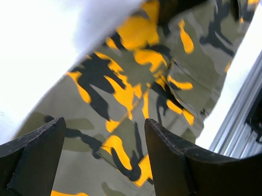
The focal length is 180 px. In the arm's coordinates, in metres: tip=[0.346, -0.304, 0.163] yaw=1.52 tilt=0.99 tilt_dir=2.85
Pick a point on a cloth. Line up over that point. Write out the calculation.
Cloth: pixel (123, 82)
Spot straight below the gripper: (79, 119)
Error right in the image ≈ 0.069 m
Error up in the image ≈ 0.058 m
Image right, in the arm's axes = (cos(yaw), sin(yaw)) = (cos(1.52), sin(1.52)) = (0.051, 0.999)
Image up, in the arm's axes = (-sin(yaw), cos(yaw)) = (-0.999, 0.051)
Move = error right · image right + error up · image up = 0.069 · (0.051, 0.999) + 0.058 · (-0.999, 0.051) = (-0.054, 0.072) m
Goal = tip + move = (0.346, -0.304) + (-0.054, 0.072) = (0.292, -0.232) m
Distance to move = √((-0.054)² + 0.072²) = 0.090 m
Lined up to begin with (within 0.02 m)? 0.090 ≥ 0.02, so no
